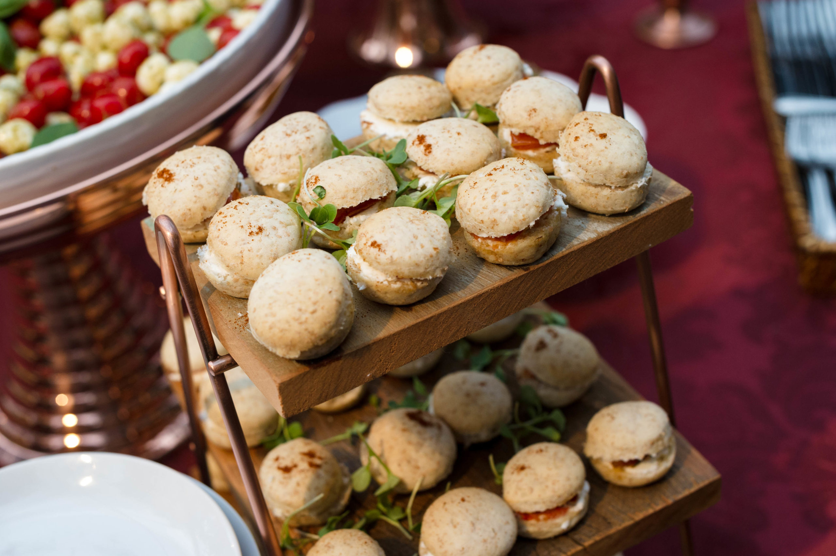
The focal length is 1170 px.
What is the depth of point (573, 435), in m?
0.680
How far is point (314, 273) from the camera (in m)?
0.501
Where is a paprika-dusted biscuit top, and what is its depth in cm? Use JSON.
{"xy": [191, 188], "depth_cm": 56.0}
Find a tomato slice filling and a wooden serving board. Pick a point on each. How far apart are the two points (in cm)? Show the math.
Tomato slice filling: pixel (549, 513), depth: about 60.9 cm
Wooden serving board: pixel (447, 304), depth: about 52.3 cm
Gap across the image: about 12.4 cm
Depth gap = 60.9 - 52.3 = 8.6 cm
Total distance = sqrt(gap across the image^2 + depth gap^2) = sqrt(12.4^2 + 8.6^2) = 15.1 cm
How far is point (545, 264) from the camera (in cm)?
54.2
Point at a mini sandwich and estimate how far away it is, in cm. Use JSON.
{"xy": [301, 305], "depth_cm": 48.9}
